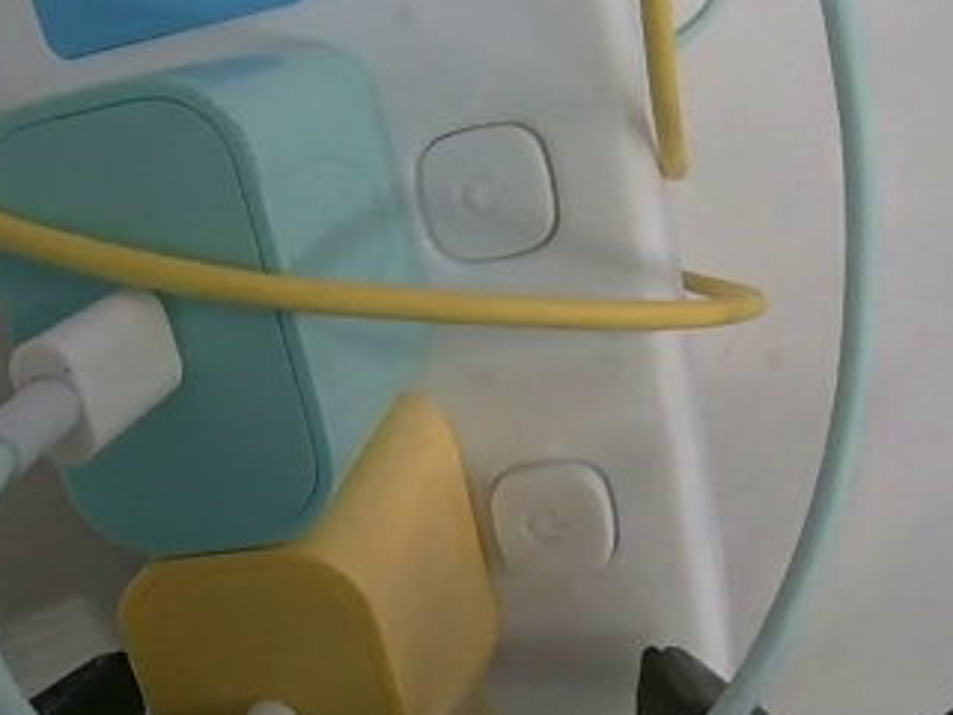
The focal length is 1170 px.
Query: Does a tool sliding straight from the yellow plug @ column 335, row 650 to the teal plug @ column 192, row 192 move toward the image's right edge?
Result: no
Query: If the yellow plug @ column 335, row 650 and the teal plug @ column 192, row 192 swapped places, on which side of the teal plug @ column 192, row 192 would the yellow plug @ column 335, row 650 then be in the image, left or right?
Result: left
